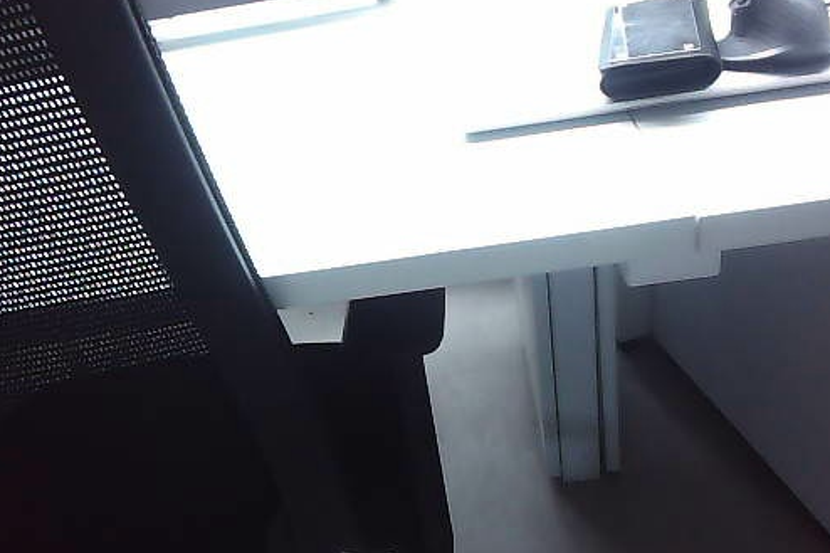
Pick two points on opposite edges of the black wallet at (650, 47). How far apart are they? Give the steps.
Real span ≈ 8.6 cm
Edges: (601, 55), (713, 38)
Apparent span = √((713 − 601)² + (55 − 38)²) = 113 px
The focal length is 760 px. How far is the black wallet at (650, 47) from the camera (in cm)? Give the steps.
Distance = focal length × real span / apparent span = 760 × 8.6 / 113 = 57.8 cm
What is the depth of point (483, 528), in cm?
129.3
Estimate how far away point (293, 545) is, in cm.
53.1
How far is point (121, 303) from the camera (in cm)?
42.1
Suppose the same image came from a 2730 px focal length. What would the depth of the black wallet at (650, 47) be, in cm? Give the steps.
Distance = focal length × real span / apparent span = 2730 × 8.6 / 113 = 207.8 cm
